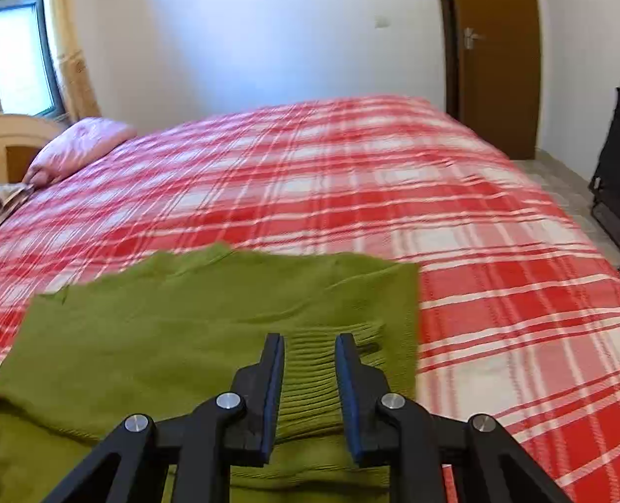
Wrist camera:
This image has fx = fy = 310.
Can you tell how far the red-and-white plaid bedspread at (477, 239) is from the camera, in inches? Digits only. 11.0
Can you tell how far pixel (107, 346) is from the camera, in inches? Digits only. 8.4
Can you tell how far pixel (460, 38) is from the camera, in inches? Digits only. 57.9
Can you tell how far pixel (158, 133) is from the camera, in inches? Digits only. 46.9
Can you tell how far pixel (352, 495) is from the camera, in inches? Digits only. 4.7
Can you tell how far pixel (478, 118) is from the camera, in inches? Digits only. 70.9
